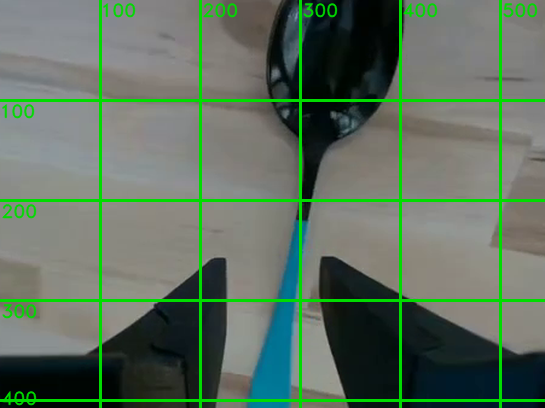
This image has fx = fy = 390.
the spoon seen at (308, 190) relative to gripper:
Right 0.017 m, up 0.006 m, forward 0.054 m.
